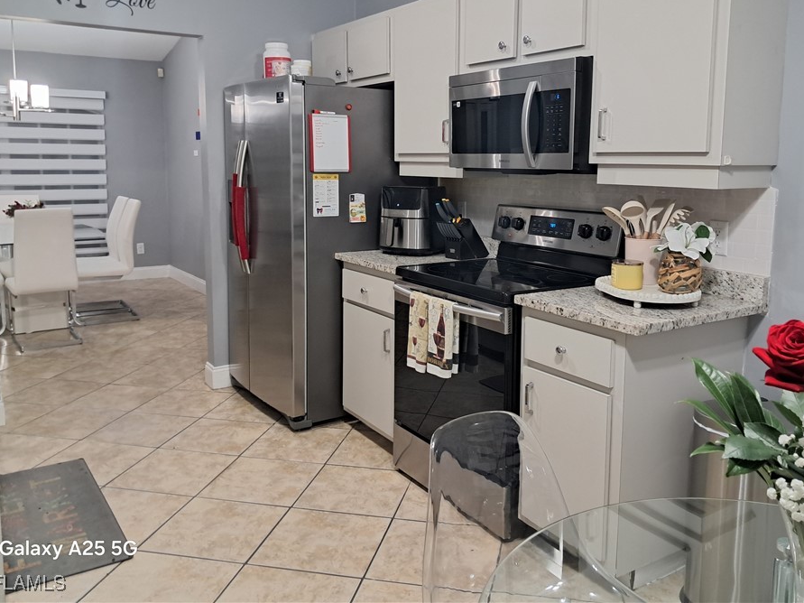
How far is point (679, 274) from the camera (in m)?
2.308
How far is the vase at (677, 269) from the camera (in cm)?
237.8
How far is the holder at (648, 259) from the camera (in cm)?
262.9
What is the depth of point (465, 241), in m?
3.414
